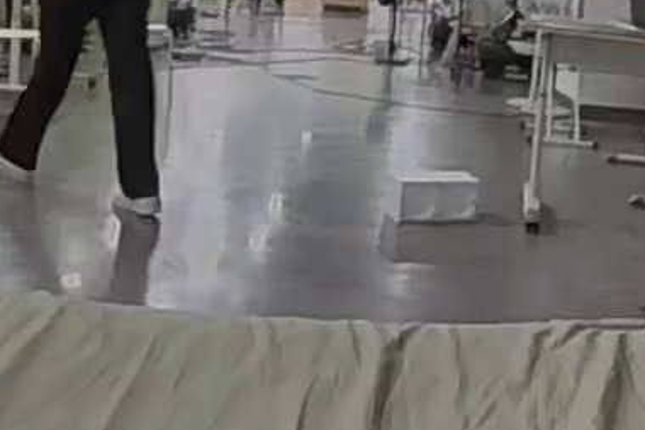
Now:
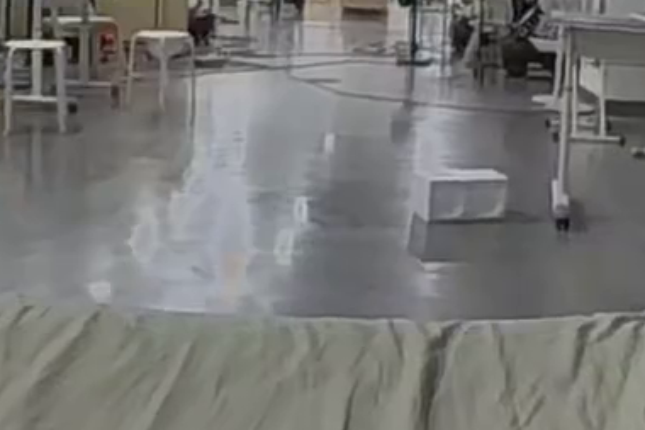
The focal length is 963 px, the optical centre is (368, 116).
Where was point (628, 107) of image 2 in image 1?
[603, 113]
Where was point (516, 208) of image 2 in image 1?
[487, 210]
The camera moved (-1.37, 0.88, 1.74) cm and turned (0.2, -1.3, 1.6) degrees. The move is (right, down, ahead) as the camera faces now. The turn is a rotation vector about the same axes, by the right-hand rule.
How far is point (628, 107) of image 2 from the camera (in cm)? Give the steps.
Match in image 1: (603, 113)
Lens distortion: too large to triangulate
Depth by eye: about 558.2 cm
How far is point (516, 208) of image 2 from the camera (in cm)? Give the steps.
Match in image 1: (487, 210)
Lens distortion: small
Without the rotation = (487, 210) rotated by (-0.2, 1.3, -1.6) degrees = (512, 210)
Parallax in x = 512 - 516 = -4 px, too small to triangulate
Depth by eye: about 364.4 cm
